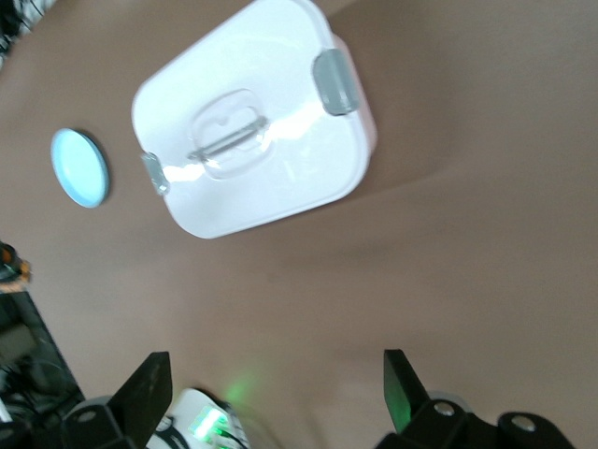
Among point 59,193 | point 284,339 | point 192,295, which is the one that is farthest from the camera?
point 59,193

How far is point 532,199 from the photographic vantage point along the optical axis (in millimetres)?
462

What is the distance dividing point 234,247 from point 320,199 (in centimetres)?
33.8

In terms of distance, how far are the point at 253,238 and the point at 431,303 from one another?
335mm

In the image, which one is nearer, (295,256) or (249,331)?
(295,256)

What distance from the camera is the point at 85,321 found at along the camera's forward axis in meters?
1.094

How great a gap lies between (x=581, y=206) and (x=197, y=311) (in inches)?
29.12

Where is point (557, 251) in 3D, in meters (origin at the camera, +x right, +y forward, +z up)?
(0.334, 0.467, -0.033)

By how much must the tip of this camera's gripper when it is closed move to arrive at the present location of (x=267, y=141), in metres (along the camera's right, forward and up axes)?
(-0.030, 0.272, 0.161)

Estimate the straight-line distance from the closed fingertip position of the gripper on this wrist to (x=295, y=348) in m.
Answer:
0.600

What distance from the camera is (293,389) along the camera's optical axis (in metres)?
0.773

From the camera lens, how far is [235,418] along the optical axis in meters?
0.896

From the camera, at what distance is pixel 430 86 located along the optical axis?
1.558 ft

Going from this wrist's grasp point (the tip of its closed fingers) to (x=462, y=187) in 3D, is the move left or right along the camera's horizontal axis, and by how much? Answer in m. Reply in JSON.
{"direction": "right", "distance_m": 0.234}

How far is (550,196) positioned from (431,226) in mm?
152

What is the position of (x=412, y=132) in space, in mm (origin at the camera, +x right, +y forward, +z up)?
(155, 504, 131)

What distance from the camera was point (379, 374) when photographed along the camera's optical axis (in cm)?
65.8

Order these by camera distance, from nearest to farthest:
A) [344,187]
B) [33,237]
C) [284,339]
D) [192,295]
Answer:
1. [344,187]
2. [284,339]
3. [192,295]
4. [33,237]

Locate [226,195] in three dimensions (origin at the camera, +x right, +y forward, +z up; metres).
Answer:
(-0.101, 0.492, 0.042)

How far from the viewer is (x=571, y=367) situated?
1.657 feet

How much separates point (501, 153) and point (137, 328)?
942 mm

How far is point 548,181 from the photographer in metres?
0.448

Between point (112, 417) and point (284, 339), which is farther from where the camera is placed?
point (284, 339)

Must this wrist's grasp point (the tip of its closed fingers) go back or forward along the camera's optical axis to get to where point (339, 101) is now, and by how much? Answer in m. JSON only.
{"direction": "forward", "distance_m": 0.216}

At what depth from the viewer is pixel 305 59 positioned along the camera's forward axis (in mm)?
382

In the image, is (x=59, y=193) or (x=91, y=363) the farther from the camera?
(x=91, y=363)

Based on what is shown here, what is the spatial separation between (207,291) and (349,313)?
0.330 meters
